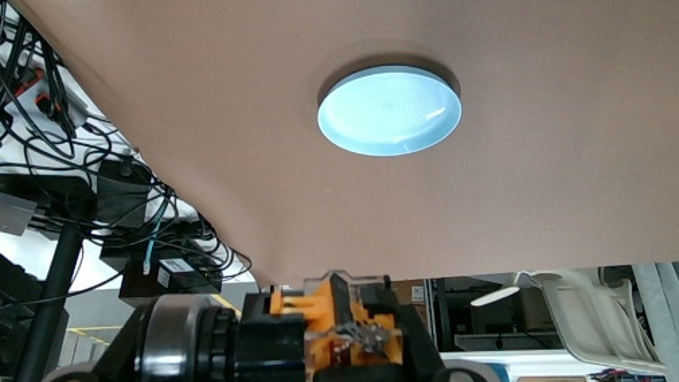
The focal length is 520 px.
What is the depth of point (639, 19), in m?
0.558
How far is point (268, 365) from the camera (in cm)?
12.8
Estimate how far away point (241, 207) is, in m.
0.960
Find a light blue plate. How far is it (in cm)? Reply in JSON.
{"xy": [386, 110], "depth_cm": 69.8}
